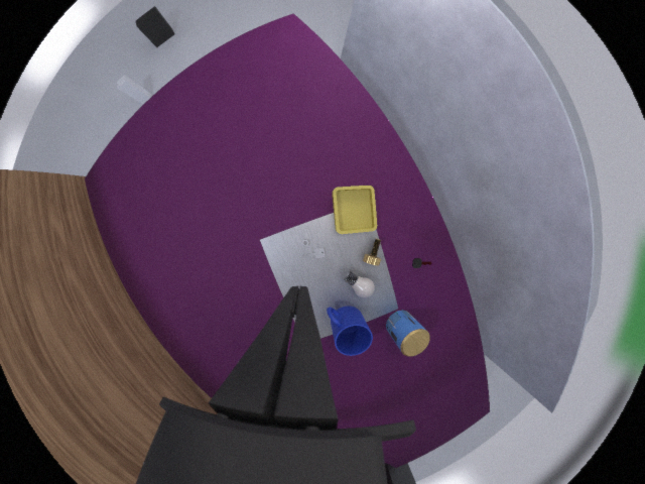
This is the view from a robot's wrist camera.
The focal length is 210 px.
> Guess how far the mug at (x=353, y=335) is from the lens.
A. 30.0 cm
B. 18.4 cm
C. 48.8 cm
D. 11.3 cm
C
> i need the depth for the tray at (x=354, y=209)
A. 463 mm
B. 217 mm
A
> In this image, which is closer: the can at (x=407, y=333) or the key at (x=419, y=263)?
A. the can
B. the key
A
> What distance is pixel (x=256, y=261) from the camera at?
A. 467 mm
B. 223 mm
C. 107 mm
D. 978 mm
A
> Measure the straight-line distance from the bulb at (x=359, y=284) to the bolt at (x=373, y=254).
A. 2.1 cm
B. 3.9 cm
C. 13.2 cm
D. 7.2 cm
D
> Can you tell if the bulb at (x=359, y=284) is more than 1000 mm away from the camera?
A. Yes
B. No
B
